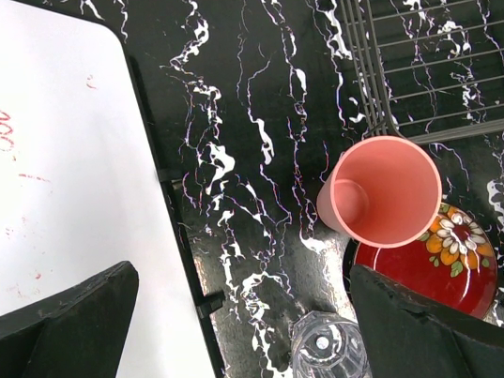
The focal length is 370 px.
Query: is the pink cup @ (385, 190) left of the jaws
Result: No.
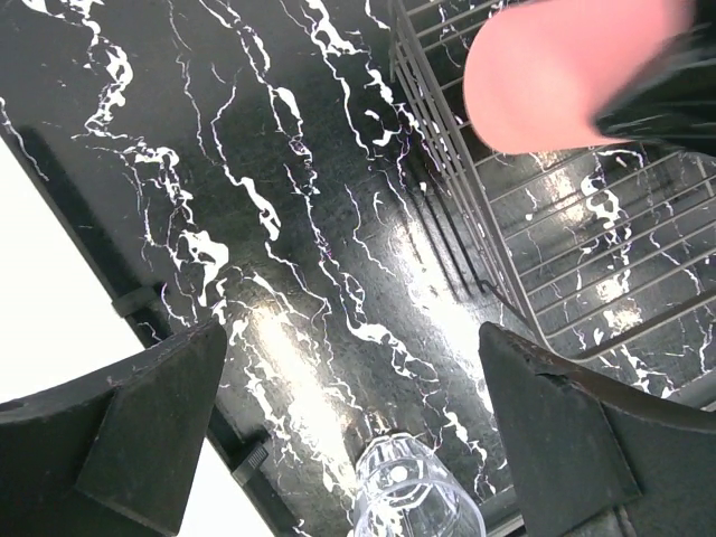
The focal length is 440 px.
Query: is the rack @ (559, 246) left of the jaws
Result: No.
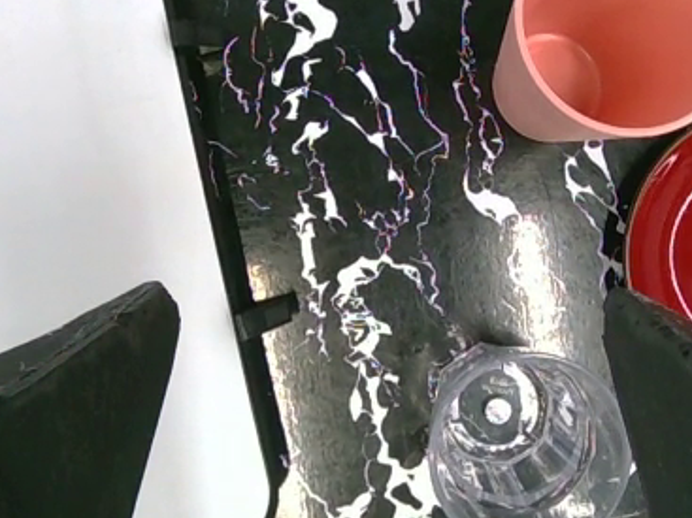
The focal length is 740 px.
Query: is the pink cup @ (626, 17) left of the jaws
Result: No.
